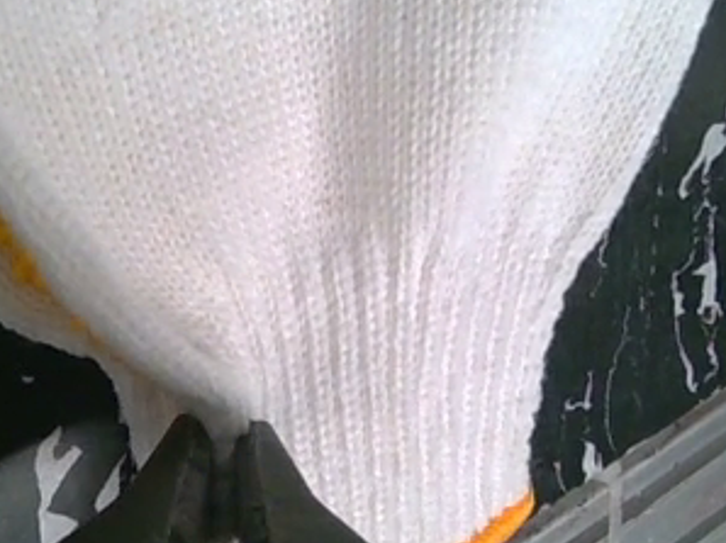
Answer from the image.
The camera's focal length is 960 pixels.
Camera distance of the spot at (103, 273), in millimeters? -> 126mm.
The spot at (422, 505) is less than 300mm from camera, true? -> Yes.
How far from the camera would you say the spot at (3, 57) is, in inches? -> 4.5in.
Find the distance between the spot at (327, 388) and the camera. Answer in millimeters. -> 147mm.
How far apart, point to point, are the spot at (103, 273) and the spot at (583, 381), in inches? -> 5.9in.
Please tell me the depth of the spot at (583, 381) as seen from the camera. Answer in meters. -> 0.243m.
